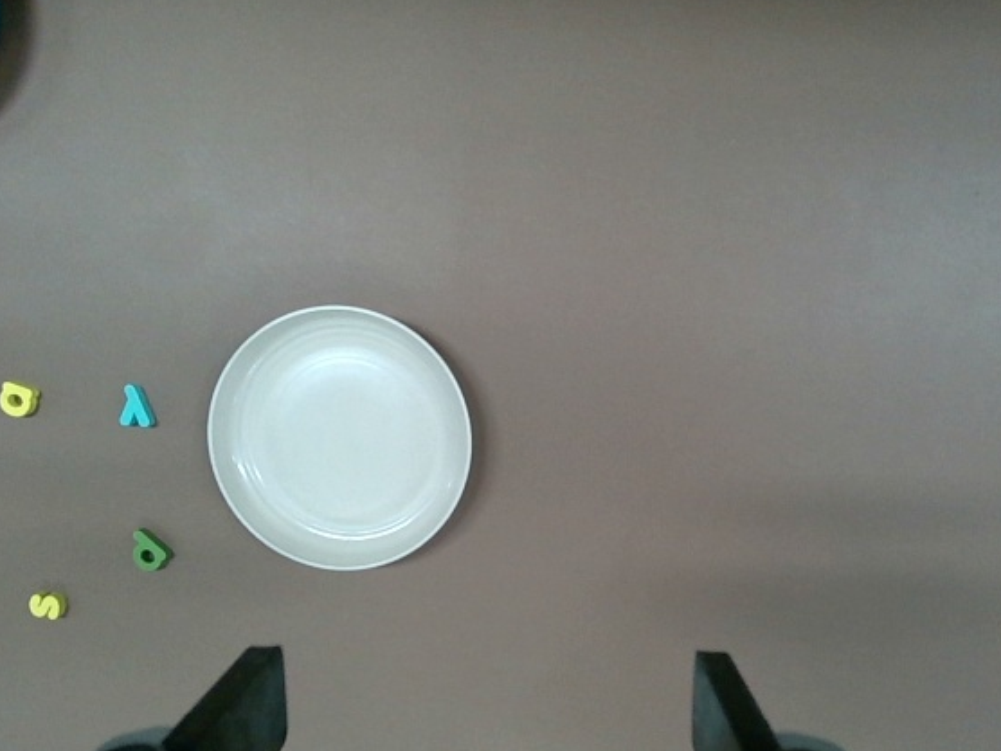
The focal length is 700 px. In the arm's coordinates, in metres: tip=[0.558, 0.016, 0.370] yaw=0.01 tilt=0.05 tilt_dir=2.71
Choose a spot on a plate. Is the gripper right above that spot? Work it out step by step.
Plate: pixel (339, 415)
Spot straight below the gripper: (544, 445)
Gap right in the image ≈ -0.157 m
Gap up in the image ≈ 0.025 m
Image right, in the arm's axes = (cos(yaw), sin(yaw)) = (cos(0.01), sin(0.01)) = (1.000, 0.010)
Image up, in the arm's axes = (-sin(yaw), cos(yaw)) = (-0.010, 1.000)
Move = gap right × image right + gap up × image up = -0.157 × (1.000, 0.010) + 0.025 × (-0.010, 1.000) = (-0.157, 0.023) m
Target = tip + move = (0.558, 0.016) + (-0.157, 0.023) = (0.401, 0.039) m
Distance to move = √((-0.157)² + 0.023²) = 0.159 m
Lined up (within 0.02 m)? 0.159 ≥ 0.02, so no
